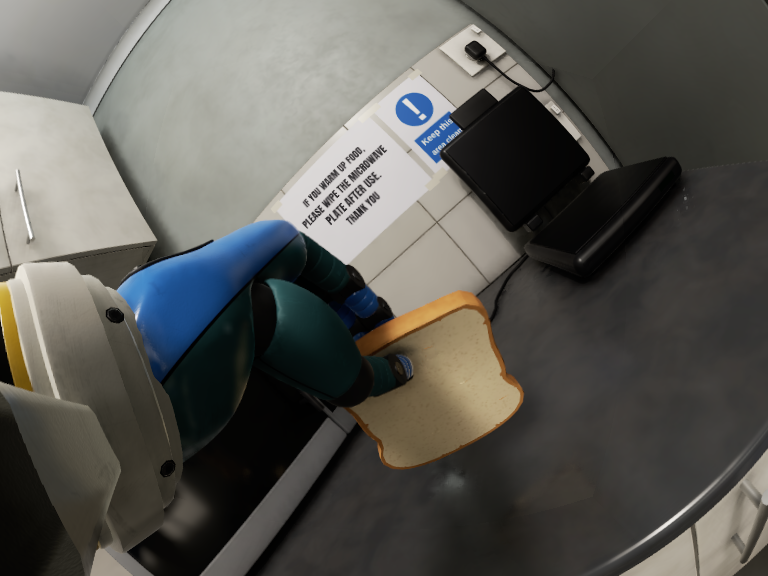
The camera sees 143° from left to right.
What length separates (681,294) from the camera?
0.574 ft

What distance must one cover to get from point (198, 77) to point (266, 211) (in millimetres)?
505

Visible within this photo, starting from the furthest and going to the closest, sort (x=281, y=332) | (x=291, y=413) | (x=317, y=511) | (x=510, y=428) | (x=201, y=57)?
(x=201, y=57), (x=291, y=413), (x=317, y=511), (x=510, y=428), (x=281, y=332)

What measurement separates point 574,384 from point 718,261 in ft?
0.58

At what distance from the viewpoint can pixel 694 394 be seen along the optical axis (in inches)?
4.42

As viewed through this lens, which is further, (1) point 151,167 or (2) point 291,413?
(1) point 151,167

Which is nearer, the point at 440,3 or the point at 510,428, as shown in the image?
the point at 510,428

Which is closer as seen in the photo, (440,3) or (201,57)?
(440,3)

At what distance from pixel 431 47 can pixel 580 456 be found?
77.0 centimetres

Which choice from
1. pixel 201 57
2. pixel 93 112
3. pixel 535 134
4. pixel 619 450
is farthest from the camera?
pixel 93 112

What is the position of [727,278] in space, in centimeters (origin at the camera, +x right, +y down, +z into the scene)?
(27.0, -0.7, 13.3)

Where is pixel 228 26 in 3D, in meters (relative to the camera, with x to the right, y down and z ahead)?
(-0.455, -0.765, 0.589)

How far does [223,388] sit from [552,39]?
0.70 metres

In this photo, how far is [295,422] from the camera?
1.412 ft

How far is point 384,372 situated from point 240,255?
76mm

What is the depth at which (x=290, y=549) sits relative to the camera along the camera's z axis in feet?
0.93

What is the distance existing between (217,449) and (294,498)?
12.9 centimetres

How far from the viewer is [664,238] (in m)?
0.24

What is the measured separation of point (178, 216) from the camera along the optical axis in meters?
0.73

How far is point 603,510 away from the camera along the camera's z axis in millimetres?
111

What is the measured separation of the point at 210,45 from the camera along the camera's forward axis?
0.61m

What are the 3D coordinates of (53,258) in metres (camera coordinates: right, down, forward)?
(-0.618, -0.055, 0.336)

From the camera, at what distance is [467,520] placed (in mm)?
182
